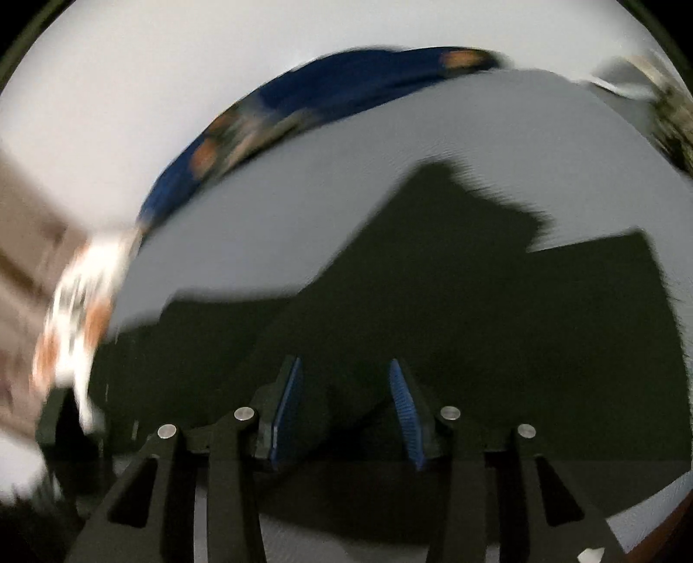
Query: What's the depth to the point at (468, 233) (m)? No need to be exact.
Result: 0.18 m
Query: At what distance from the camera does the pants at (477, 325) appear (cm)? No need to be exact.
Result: 14 cm
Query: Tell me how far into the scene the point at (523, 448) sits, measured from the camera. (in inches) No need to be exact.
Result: 2 in
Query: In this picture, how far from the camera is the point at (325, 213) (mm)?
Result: 271 mm
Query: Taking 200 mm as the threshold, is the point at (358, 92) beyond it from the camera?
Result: yes
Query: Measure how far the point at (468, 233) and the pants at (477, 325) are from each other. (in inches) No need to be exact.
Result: 3 in
